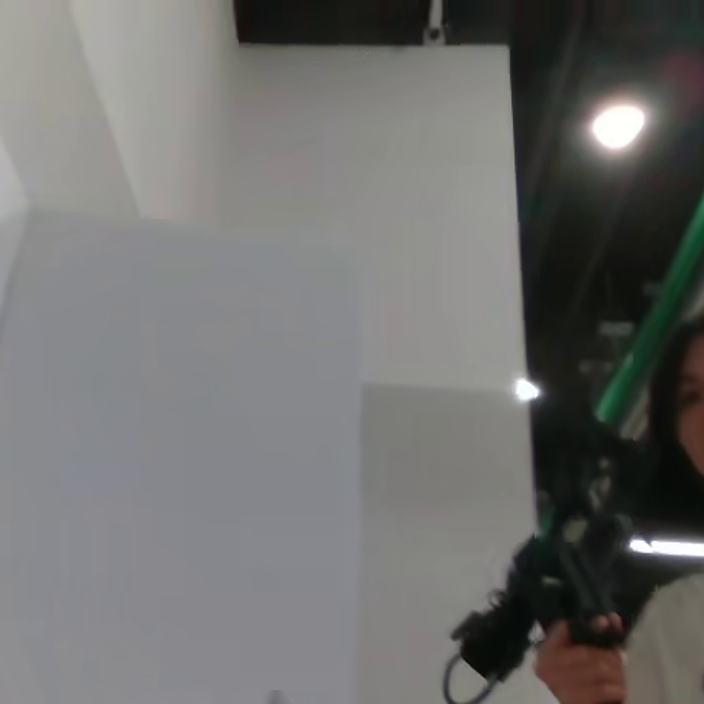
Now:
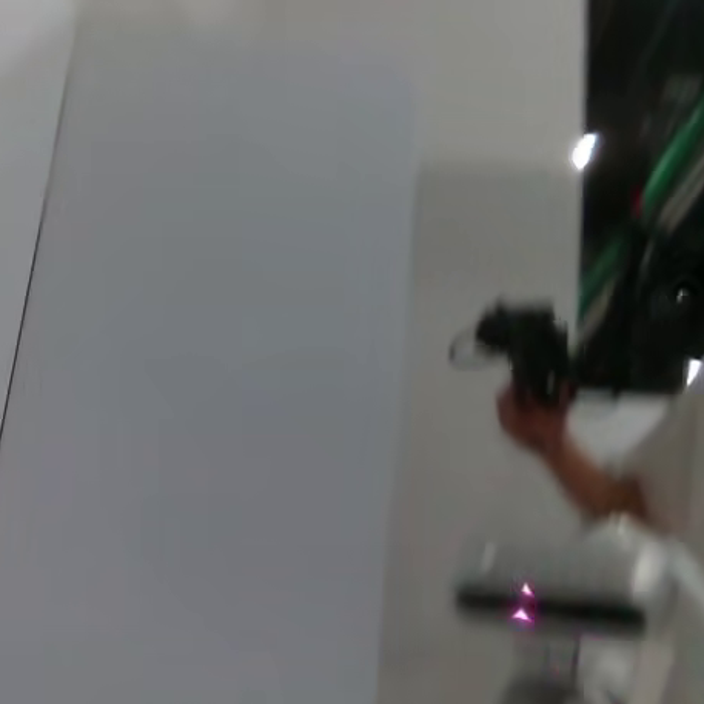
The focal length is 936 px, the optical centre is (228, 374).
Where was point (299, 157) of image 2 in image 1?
[246, 351]
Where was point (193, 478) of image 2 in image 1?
[125, 694]
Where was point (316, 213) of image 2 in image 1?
[263, 405]
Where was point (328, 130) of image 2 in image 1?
[275, 325]
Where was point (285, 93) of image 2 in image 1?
[232, 291]
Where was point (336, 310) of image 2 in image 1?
[285, 504]
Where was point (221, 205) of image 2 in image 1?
[165, 396]
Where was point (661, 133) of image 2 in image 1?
[599, 374]
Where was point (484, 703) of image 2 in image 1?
out of view
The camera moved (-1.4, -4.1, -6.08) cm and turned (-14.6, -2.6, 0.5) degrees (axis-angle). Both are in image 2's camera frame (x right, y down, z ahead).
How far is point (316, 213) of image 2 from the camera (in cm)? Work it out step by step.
Same point in image 1: (263, 405)
Lens distortion: small
With the camera's turn undone = (263, 405) rotated by (14.6, 2.6, -0.5) degrees = (306, 162)
Disparity in y = 162 - 213 = -51 px
Pixels from centre = 162 - 374 = -212 px
Depth = (focal length * move down - pixels from centre * move ahead) / disparity = (936 * (-4.1) - (-212) * (-6.08)) / (-51) = (-3837.6 - 1288.96) / (-51) = -5126.56 / (-51) = 100.5 cm
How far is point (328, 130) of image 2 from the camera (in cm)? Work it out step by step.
Same point in image 1: (275, 325)
Lens distortion: small
With the camera's turn undone = (275, 325) rotated by (14.6, 2.6, -0.5) degrees = (320, 76)
Disparity in y = 76 - 130 = -54 px
Pixels from centre = 76 - 374 = -298 px
Depth = (focal length * move down - pixels from centre * move ahead) / disparity = (936 * (-4.1) - (-298) * (-6.08)) / (-54) = (-3837.6 - 1811.84) / (-54) = -5649.44 / (-54) = 104.6 cm
